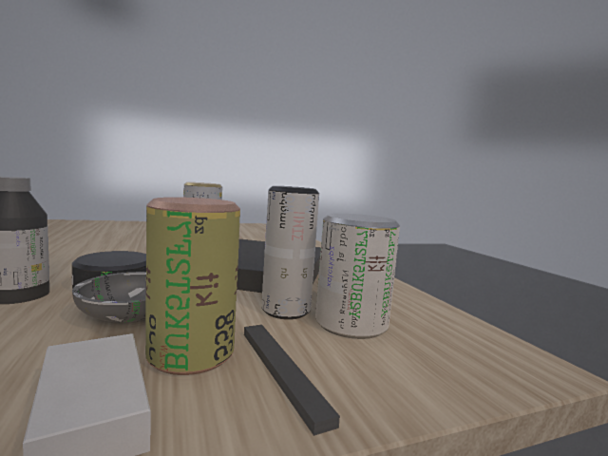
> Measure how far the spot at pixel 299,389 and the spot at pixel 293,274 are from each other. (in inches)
5.3 inches
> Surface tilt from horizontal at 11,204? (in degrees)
59°
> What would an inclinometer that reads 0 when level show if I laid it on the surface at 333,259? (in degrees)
90°
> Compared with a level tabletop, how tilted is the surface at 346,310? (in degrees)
90°
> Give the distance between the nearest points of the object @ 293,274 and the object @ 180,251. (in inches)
2.6 inches
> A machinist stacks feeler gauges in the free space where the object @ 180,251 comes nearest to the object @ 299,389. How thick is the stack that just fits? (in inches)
0.6 inches
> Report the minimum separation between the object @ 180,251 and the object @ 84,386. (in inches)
0.3 inches
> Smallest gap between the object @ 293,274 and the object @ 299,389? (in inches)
1.3 inches
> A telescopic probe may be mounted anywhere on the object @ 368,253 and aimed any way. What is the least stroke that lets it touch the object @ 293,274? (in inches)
0.3 inches
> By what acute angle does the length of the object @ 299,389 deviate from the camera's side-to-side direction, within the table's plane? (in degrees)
63°
